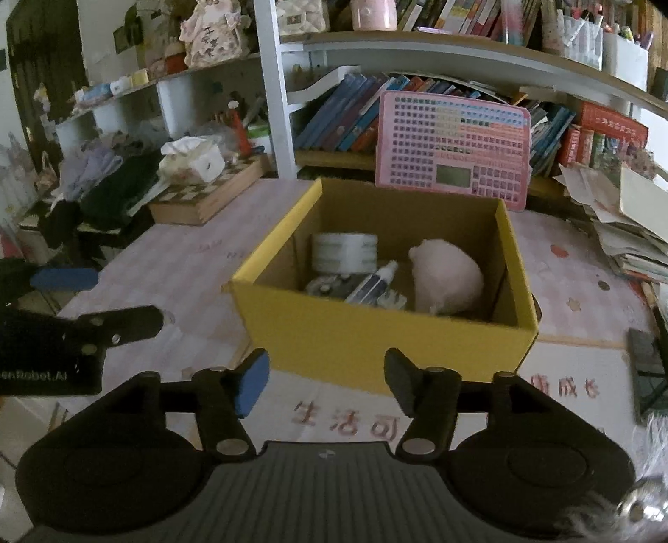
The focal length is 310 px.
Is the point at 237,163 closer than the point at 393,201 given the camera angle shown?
No

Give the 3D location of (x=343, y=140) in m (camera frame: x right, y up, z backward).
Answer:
(0.023, 0.309, -0.705)

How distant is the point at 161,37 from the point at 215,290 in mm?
1034

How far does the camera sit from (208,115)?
3.073ft

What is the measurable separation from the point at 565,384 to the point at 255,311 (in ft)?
1.093

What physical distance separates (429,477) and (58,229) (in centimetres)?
94.0

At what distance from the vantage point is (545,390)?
10.36 inches

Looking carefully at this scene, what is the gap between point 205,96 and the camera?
0.900 meters

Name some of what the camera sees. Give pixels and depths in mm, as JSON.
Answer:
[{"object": "counter", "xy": [187, 260], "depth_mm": 482}, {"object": "pale pink plush", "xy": [448, 279], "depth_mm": 316}, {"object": "small white tube", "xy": [375, 284], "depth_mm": 358}]

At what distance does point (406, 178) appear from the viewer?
1.997ft

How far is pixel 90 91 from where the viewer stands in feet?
2.567

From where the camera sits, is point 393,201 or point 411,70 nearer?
point 393,201

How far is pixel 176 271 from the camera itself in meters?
0.462

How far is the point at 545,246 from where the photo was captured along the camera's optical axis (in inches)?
18.20

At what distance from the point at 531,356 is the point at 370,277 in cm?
21.3

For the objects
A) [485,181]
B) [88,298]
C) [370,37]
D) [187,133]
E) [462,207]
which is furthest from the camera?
[187,133]

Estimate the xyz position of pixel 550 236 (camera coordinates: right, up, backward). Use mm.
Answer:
(400, 66, -484)

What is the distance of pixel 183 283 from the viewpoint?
43.6 cm
